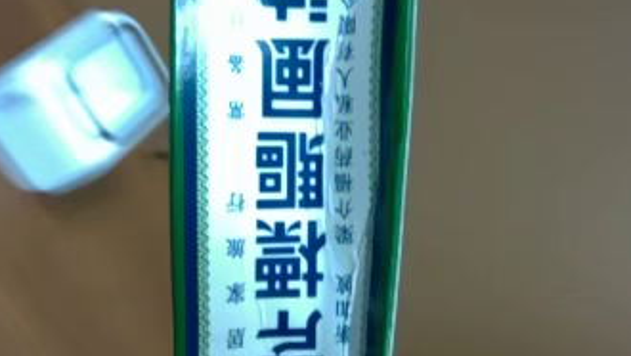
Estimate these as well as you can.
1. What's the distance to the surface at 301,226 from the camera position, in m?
~0.07 m
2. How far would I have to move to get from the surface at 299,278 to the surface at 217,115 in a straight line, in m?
~0.02 m
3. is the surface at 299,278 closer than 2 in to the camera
no
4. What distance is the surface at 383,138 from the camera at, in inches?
~3 in
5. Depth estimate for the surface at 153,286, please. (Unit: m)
~0.57 m
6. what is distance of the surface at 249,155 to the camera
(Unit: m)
~0.07 m
